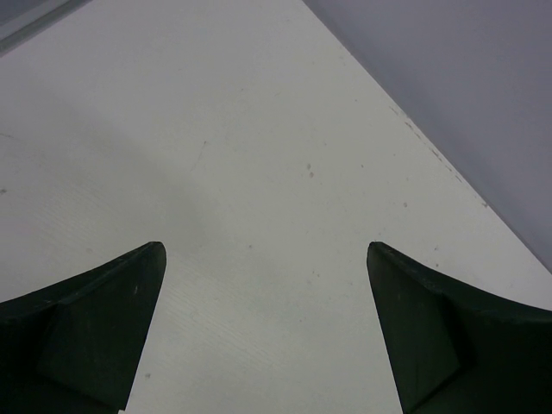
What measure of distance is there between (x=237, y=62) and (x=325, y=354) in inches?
14.54

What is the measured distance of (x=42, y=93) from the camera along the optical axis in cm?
30.2

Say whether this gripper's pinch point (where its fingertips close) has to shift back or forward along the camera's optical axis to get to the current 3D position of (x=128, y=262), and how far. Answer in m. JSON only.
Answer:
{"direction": "back", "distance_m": 0.028}

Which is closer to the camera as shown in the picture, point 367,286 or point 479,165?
point 367,286

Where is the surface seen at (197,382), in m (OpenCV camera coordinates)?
(-0.077, 0.158, 0.305)

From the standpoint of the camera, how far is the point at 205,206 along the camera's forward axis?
1.159 feet

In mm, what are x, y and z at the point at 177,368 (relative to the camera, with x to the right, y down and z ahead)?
(-94, 143, 300)

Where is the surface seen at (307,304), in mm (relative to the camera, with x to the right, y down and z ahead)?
(30, 108, 386)

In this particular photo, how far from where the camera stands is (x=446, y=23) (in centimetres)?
47.8

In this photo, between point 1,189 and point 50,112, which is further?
point 50,112

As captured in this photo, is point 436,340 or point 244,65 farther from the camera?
point 244,65

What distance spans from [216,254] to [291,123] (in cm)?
20.3

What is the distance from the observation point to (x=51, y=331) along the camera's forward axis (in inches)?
3.18

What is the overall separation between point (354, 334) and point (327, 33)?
0.45 m

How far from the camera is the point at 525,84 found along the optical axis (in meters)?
0.49

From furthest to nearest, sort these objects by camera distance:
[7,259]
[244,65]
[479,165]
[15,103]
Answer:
[479,165], [244,65], [15,103], [7,259]

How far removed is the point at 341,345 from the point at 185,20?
16.97 inches

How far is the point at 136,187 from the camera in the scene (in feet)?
1.05

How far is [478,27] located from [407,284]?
1.695 ft

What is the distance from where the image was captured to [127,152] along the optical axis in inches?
12.83

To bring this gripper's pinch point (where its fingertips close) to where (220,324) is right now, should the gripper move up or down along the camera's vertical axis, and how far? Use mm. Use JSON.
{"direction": "down", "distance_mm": 89}

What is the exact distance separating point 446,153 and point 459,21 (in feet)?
0.75

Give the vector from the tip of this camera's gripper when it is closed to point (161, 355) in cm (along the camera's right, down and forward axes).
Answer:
(-9.8, 10.5, 14.8)

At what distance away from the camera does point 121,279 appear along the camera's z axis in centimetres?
11.4

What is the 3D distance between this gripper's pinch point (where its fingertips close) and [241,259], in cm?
21.5

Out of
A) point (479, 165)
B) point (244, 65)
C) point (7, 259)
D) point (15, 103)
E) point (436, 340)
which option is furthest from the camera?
point (479, 165)

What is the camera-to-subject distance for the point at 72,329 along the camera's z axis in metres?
0.09
